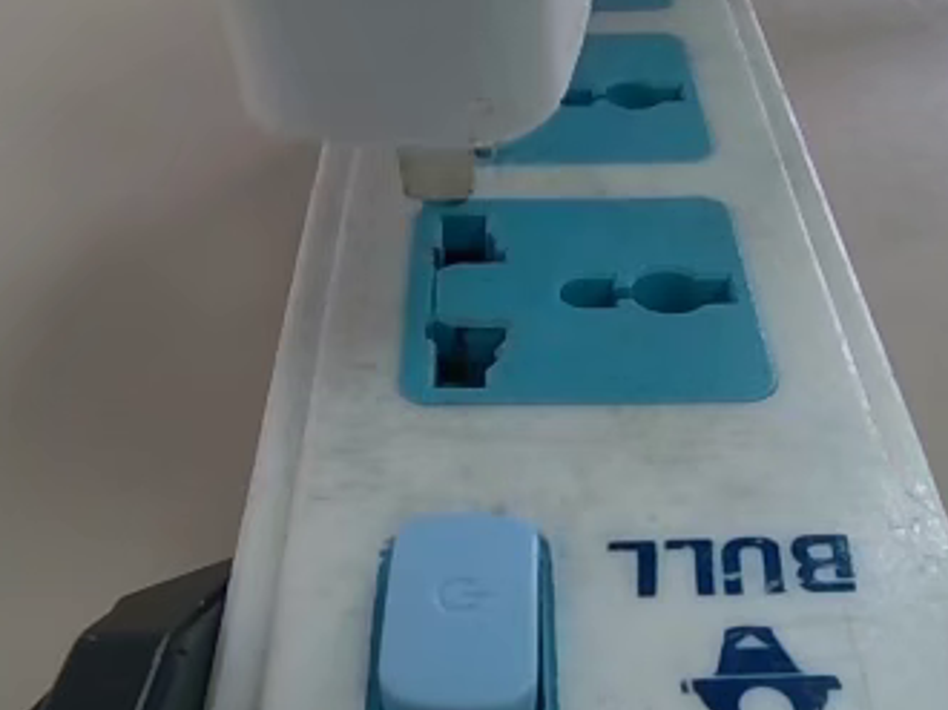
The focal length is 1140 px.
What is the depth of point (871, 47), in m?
0.220
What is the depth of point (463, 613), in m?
0.080
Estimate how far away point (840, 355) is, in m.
0.106
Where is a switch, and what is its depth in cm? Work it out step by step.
Location: (458, 668)
Endpoints: (380, 630), (541, 630)
Span in pixels = 541 - 380 = 161 px
Real span: about 1.1 cm
Distance from the camera = focal length * real span / span in pixels = 1140 * 1.1 / 161 = 7.8 cm
